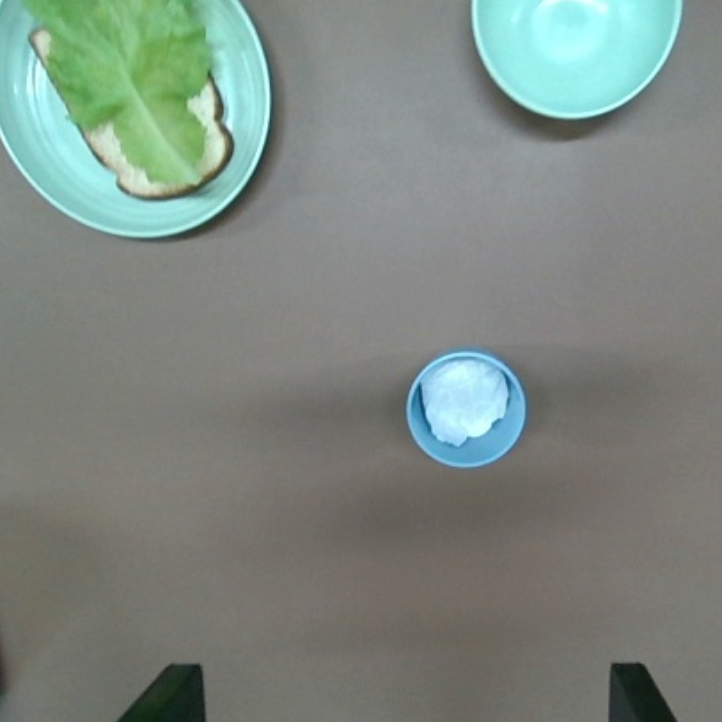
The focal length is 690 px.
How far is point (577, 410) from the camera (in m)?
0.563
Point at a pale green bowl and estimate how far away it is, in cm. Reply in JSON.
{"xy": [572, 52], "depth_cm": 48.7}
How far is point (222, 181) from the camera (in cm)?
51.1
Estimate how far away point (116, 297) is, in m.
0.540
